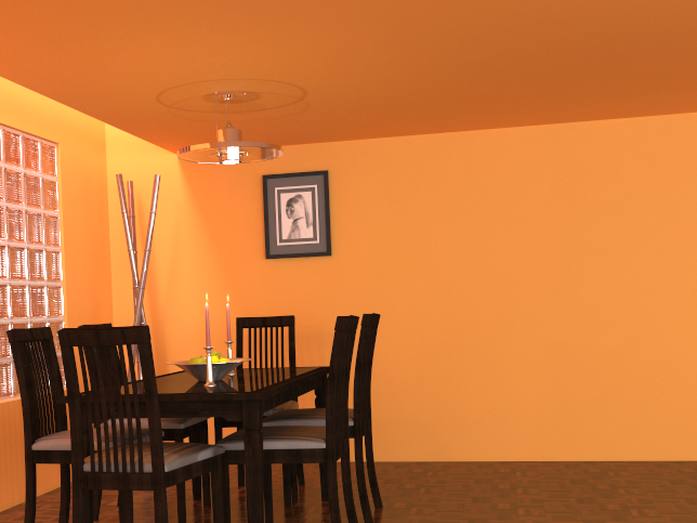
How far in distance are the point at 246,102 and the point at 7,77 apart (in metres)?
1.03

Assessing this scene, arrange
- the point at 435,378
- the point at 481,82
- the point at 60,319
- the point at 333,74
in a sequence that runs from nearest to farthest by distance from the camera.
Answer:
the point at 333,74 → the point at 481,82 → the point at 60,319 → the point at 435,378

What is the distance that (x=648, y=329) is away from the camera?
16.1ft

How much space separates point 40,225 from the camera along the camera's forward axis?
4595mm

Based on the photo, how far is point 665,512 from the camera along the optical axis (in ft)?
12.1

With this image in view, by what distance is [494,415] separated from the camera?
4994 mm

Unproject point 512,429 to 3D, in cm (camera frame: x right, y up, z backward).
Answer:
(84, -87, -498)

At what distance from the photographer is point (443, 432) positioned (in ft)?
16.5

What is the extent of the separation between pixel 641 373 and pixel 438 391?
101 centimetres

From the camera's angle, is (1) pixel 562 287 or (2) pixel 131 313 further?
(2) pixel 131 313

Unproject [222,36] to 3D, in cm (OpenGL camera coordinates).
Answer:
(-41, 72, -311)

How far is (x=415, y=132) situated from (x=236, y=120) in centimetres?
103

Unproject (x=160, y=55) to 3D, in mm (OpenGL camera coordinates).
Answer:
(-644, 703, -3299)

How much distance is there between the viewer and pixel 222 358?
3.50m

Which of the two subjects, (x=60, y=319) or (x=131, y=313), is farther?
(x=131, y=313)

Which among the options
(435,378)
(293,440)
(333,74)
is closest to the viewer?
(293,440)

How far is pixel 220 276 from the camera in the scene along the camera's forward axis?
526 centimetres

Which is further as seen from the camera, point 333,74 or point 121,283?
point 121,283

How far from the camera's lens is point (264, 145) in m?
3.79

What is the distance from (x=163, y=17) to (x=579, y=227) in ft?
9.04

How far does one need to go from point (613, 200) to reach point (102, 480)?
3160mm

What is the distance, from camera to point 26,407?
3257 millimetres

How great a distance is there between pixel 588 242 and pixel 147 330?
2.91m
